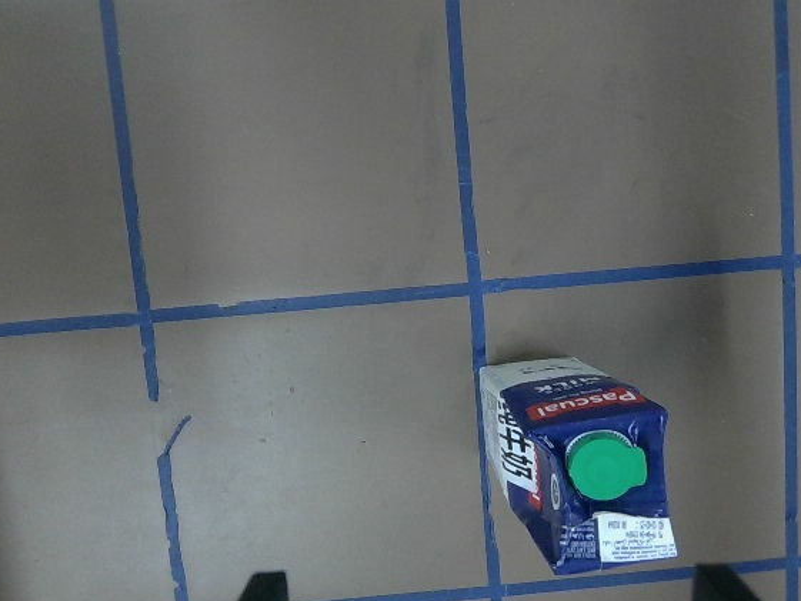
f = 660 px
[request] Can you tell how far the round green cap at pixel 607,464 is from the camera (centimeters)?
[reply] Roughly 31.2 centimeters.
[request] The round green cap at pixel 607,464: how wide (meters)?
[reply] Somewhere near 0.037 meters.
